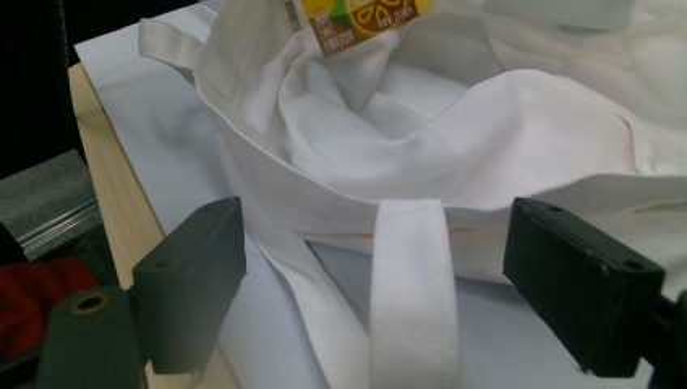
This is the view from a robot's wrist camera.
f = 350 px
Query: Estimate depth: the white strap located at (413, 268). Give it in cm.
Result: 10 centimeters
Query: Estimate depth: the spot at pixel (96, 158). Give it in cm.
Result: 30 centimeters
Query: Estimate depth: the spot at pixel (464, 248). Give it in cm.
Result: 16 centimeters
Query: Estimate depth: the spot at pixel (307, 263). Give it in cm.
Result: 18 centimeters
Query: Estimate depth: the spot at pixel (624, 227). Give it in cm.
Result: 16 centimeters
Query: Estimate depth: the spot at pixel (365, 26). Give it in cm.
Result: 19 centimeters
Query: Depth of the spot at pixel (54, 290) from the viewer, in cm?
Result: 28 centimeters
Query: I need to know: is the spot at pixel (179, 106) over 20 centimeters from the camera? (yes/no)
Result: Yes
